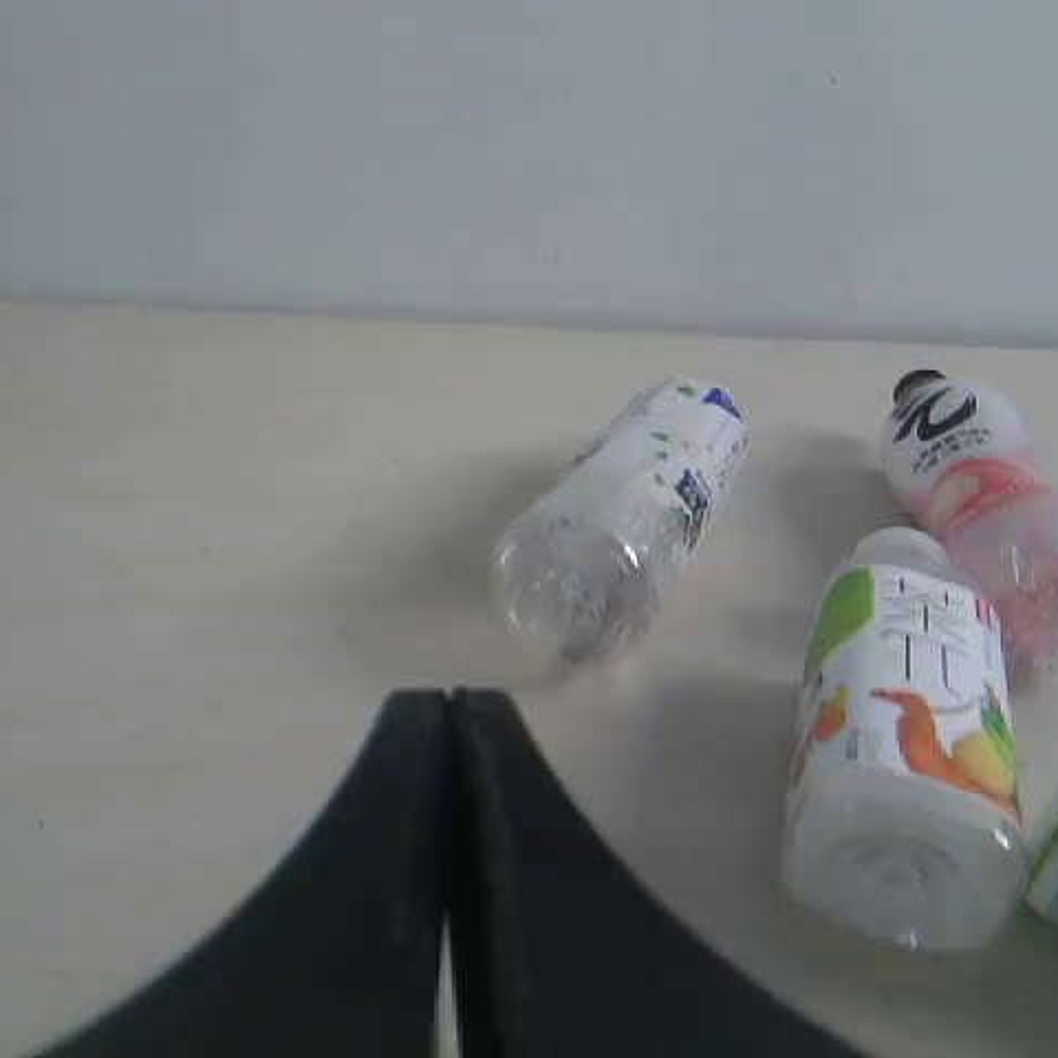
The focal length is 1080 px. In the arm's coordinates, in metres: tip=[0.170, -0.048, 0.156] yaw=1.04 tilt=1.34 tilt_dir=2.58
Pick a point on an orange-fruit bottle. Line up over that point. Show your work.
Orange-fruit bottle: at (904, 730)
Where the gripper would land: below the picture
Gap right in the picture: about 0.149 m
Gap up in the picture: about 0.144 m
Picture right, in the arm's axes = (cos(yaw), sin(yaw)) = (cos(1.04), sin(1.04)) = (0.506, 0.862)
Picture up, in the arm's axes = (-sin(yaw), cos(yaw)) = (-0.862, 0.506)
Move = gap right * picture right + gap up * picture up = 0.149 * (0.506, 0.862) + 0.144 * (-0.862, 0.506) = (-0.049, 0.201) m
Target = tip + move = (0.170, -0.048) + (-0.049, 0.201) = (0.121, 0.153) m
Length of the move = sqrt((-0.049)^2 + 0.201^2) = 0.207 m
Lined up before the move (within 0.02 m)? 0.207 >= 0.02, so no
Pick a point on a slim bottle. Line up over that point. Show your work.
Slim bottle: at (627, 519)
Where the gripper would land: below the picture
Gap right in the picture: about 0.081 m
Gap up in the picture: about 0.246 m
Picture right, in the arm's axes = (cos(yaw), sin(yaw)) = (cos(1.04), sin(1.04)) = (0.506, 0.862)
Picture up, in the arm's axes = (-sin(yaw), cos(yaw)) = (-0.862, 0.506)
Move = gap right * picture right + gap up * picture up = 0.081 * (0.506, 0.862) + 0.246 * (-0.862, 0.506) = (-0.171, 0.194) m
Target = tip + move = (0.170, -0.048) + (-0.171, 0.194) = (-0.001, 0.146) m
Length of the move = sqrt((-0.171)^2 + 0.194^2) = 0.259 m
Lined up before the move (within 0.02 m)? 0.259 >= 0.02, so no
